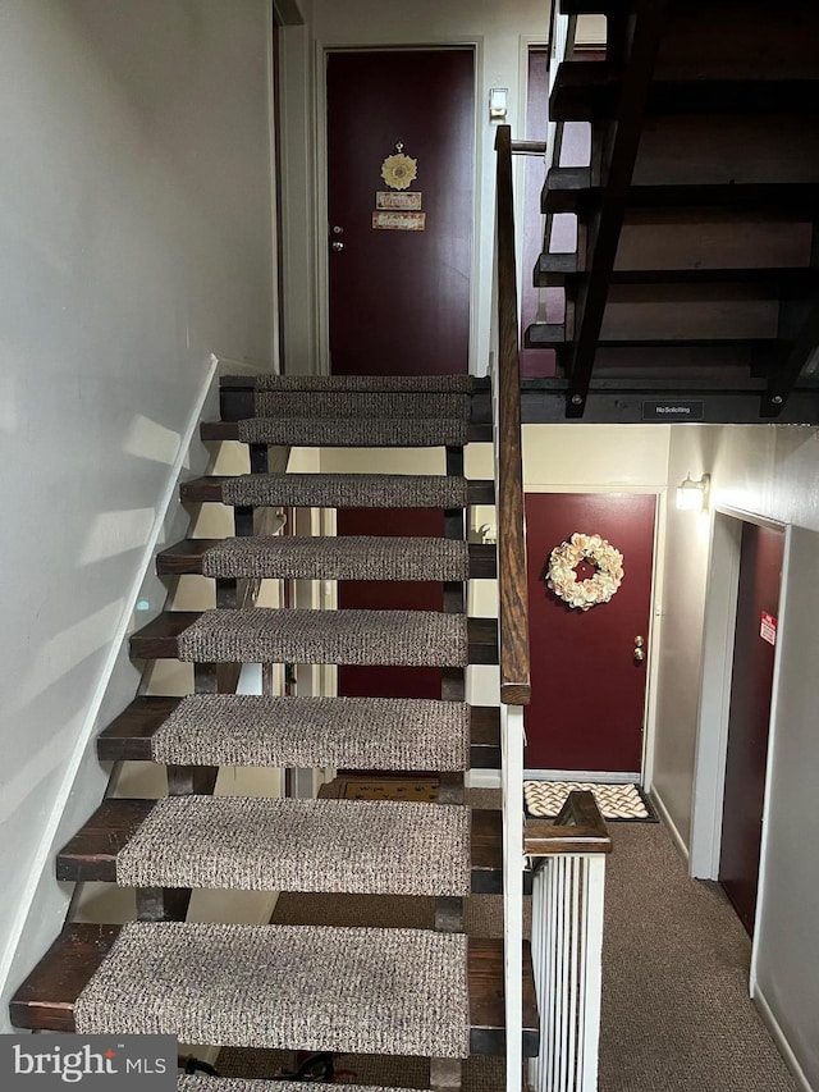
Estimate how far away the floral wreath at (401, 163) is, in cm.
409.4
